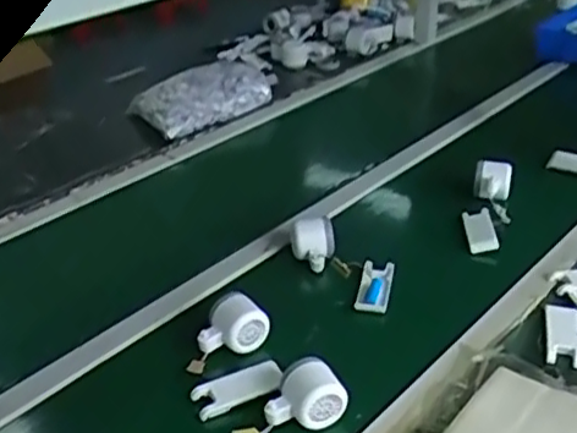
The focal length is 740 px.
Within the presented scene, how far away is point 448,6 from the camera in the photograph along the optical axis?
2027mm

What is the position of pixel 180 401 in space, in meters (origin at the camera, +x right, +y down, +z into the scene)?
(-0.117, 0.201, 0.803)

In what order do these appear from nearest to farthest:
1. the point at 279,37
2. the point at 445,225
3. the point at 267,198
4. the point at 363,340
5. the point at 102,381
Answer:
1. the point at 102,381
2. the point at 363,340
3. the point at 445,225
4. the point at 267,198
5. the point at 279,37

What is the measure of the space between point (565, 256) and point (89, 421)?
72.3cm

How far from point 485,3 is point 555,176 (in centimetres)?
95.7

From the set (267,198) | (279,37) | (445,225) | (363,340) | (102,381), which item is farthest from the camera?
(279,37)

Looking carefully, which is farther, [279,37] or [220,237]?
[279,37]

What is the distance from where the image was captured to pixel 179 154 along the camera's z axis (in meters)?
1.401

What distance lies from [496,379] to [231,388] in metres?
0.296

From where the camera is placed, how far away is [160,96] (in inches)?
57.69

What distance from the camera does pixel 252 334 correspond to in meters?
0.876

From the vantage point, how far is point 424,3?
180.3 cm

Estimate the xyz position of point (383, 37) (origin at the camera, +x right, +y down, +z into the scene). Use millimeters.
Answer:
(219, -415, 1720)

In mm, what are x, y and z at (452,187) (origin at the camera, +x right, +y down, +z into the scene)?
(270, -47, 1220)

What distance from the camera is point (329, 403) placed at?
76.9 cm

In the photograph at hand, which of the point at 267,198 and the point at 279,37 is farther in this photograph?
the point at 279,37

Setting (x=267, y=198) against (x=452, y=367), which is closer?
(x=452, y=367)

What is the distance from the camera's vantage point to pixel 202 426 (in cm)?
77.8

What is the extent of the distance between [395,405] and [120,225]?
2.019 ft

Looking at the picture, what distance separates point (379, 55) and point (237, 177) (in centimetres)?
68.3

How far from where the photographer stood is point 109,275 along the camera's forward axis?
1.189m

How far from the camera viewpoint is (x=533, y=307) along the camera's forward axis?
3.164ft

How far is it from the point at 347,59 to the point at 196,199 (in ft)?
2.169
